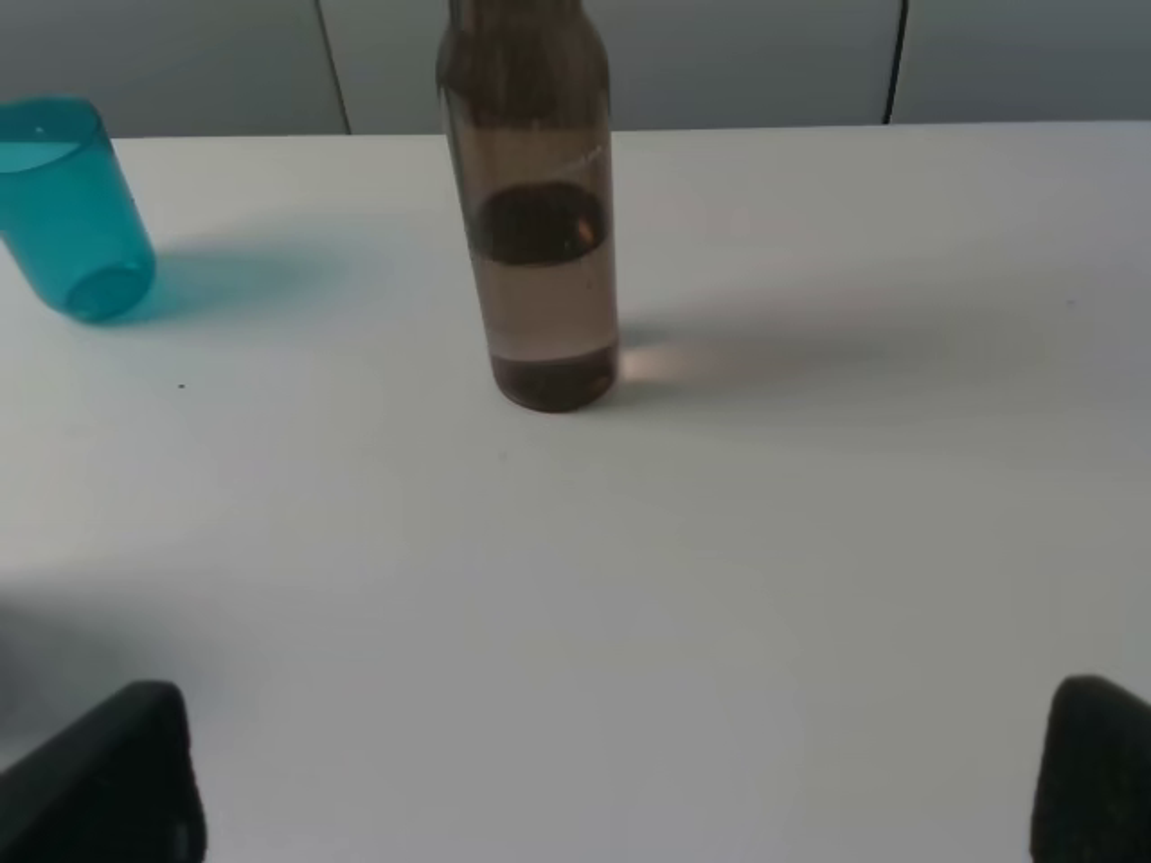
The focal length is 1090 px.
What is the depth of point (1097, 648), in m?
0.417
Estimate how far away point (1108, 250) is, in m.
0.571
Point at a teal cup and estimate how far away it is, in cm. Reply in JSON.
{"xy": [71, 209], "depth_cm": 53.0}
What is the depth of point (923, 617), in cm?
42.8
